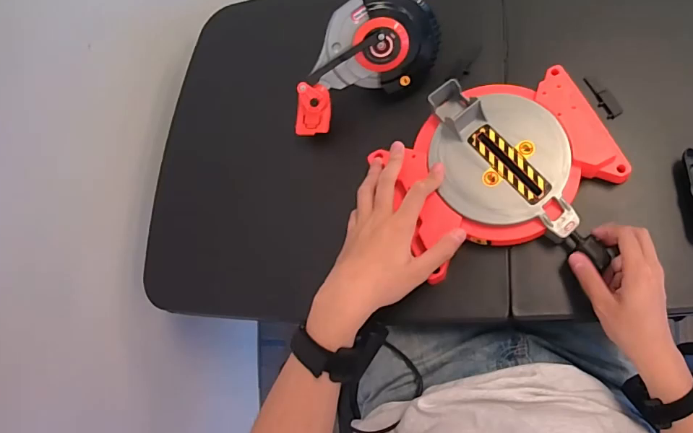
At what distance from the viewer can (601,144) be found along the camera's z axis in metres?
0.403

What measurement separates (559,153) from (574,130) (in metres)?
0.033

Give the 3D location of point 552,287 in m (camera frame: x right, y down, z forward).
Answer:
(0.208, 0.074, 0.415)

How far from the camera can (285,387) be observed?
0.380 meters

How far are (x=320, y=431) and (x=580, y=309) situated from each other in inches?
11.35

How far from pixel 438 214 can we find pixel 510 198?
73 mm

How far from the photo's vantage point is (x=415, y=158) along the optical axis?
0.457 metres

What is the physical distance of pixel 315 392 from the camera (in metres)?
0.380

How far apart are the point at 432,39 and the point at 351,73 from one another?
10.1 centimetres

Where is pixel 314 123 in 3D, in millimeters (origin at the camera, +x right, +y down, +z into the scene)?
(-40, -106, 511)

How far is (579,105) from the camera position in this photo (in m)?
0.418

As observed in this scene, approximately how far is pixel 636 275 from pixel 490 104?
0.759 feet

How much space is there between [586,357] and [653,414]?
0.424 ft

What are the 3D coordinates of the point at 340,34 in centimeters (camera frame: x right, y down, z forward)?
(-1.7, -20.2, 47.4)

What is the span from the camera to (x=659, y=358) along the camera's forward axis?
0.305 m

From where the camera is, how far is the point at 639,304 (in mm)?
322

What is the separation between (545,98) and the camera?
0.432 metres

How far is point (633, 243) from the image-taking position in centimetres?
34.3
